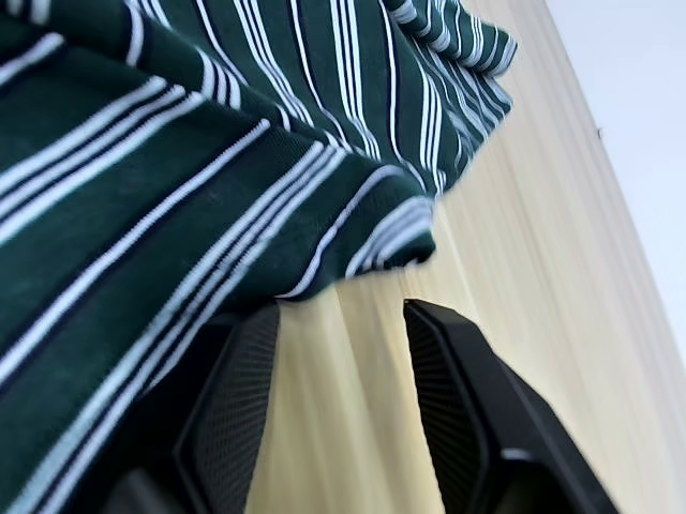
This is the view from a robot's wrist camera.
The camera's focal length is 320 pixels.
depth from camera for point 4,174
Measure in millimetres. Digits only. 66
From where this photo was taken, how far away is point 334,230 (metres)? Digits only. 0.11
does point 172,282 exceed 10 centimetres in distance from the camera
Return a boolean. false
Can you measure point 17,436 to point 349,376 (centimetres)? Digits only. 8
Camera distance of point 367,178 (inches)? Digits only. 5
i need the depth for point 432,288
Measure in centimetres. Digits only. 15
